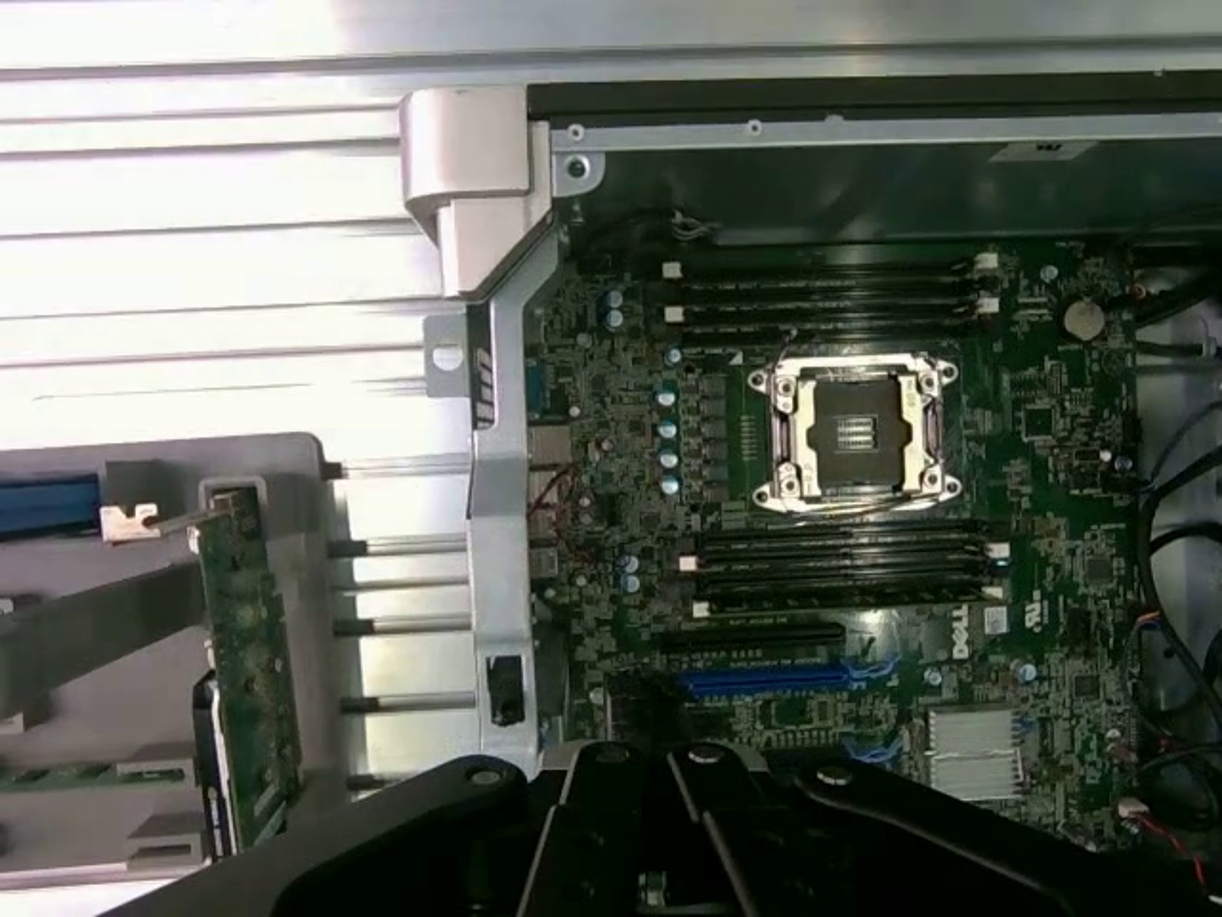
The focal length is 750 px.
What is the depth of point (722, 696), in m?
0.363
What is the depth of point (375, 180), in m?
0.369
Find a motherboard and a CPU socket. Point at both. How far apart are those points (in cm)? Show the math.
Motherboard: at (829, 501), depth ≈ 36.0 cm
CPU socket: at (854, 419), depth ≈ 35.9 cm
Difference in the image plane ≈ 4.1 cm
Depth difference = 36.0 − 35.9 = 0.1 cm
Total distance = √(difference in the image plane² + depth difference²) = √(4.1² + 0.1²) = 4.1 cm
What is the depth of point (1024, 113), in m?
0.210
